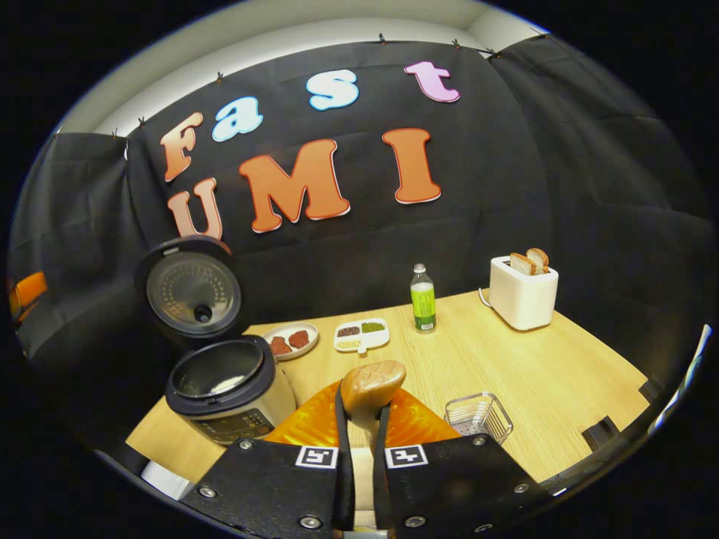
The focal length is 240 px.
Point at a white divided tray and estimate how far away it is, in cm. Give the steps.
Position in the image: (351, 343)
Edge pixels: (334, 340), (389, 332)
Size in pixels = √((389 − 334)² + (340 − 332)²) = 56 px
Physical size ≈ 16.5 cm
Depth = focal length × physical size / size in pixels = 240 × 16.5 / 56 = 70.7 cm
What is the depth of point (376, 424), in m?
0.105
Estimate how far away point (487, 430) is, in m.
0.261
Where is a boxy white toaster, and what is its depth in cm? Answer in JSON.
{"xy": [521, 293], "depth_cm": 47.5}
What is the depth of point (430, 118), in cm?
66.8
